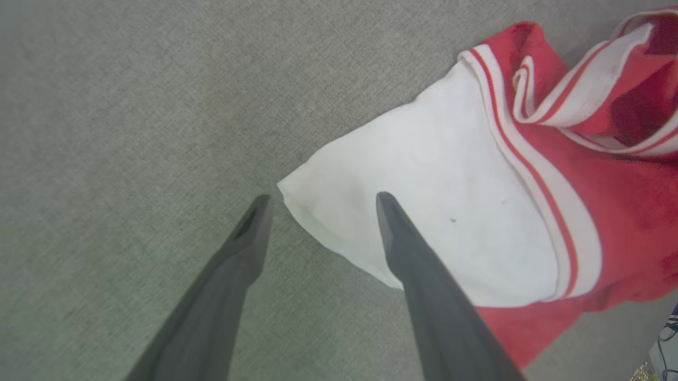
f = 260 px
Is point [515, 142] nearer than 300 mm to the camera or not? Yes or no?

yes

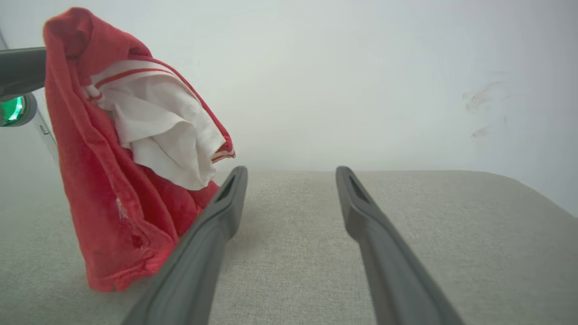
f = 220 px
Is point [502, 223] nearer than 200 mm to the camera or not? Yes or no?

no

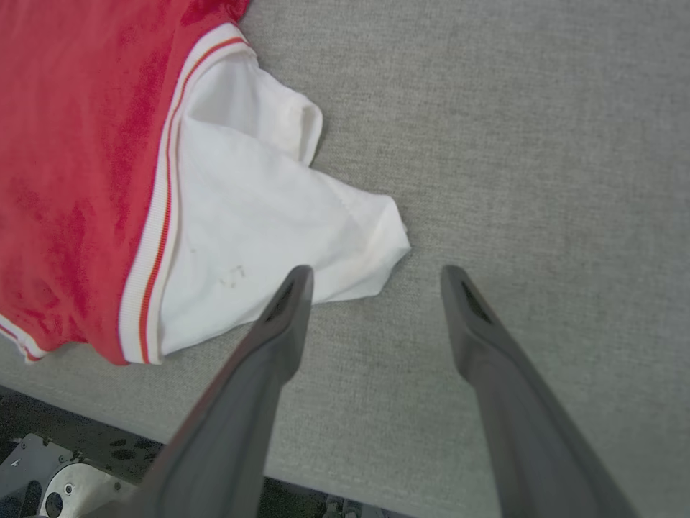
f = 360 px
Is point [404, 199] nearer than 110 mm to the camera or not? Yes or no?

no

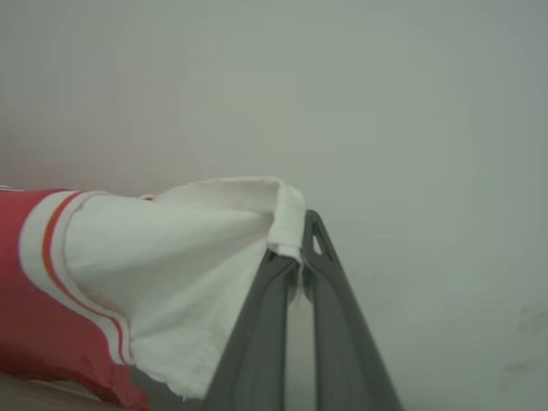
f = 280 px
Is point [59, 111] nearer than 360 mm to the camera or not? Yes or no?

yes

